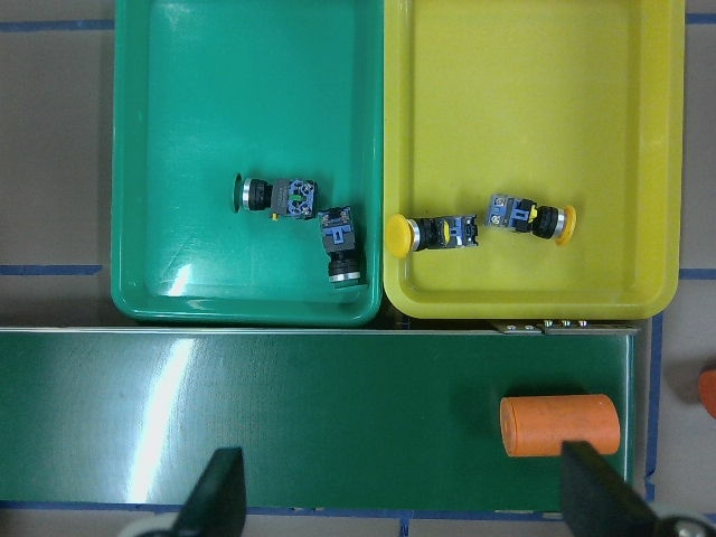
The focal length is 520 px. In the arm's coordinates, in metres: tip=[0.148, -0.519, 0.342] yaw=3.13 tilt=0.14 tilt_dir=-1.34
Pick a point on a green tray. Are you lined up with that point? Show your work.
Green tray: pixel (257, 88)
Going straight down, the gripper lands at: (387, 344)
Gap right in the picture ≈ -0.117 m
Gap up in the picture ≈ 0.239 m
Picture right, in the arm's axes = (cos(yaw), sin(yaw)) = (cos(3.13), sin(3.13)) = (-1.000, 0.012)
Picture up, in the arm's axes = (-sin(yaw), cos(yaw)) = (-0.012, -1.000)
Move = gap right × picture right + gap up × picture up = -0.117 × (-1.000, 0.012) + 0.239 × (-0.012, -1.000) = (0.114, -0.240) m
New position = tip + move = (0.148, -0.519) + (0.114, -0.240) = (0.262, -0.759) m
Length of the move = √(0.114² + (-0.240)²) = 0.266 m
Lined up (within 0.02 m)? 0.266 ≥ 0.02, so no
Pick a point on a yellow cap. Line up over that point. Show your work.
Yellow cap: pixel (398, 229)
Going straight down, the gripper lands at: (387, 344)
Gap right in the picture ≈ 0.012 m
Gap up in the picture ≈ 0.097 m
Picture right, in the arm's axes = (cos(yaw), sin(yaw)) = (cos(3.13), sin(3.13)) = (-1.000, 0.012)
Picture up, in the arm's axes = (-sin(yaw), cos(yaw)) = (-0.012, -1.000)
Move = gap right × picture right + gap up × picture up = 0.012 × (-1.000, 0.012) + 0.097 × (-0.012, -1.000) = (-0.013, -0.097) m
New position = tip + move = (0.148, -0.519) + (-0.013, -0.097) = (0.135, -0.616) m
Length of the move = √((-0.013)² + (-0.097)²) = 0.098 m
Lined up before moving (within 0.02 m)? 0.098 ≥ 0.02, so no
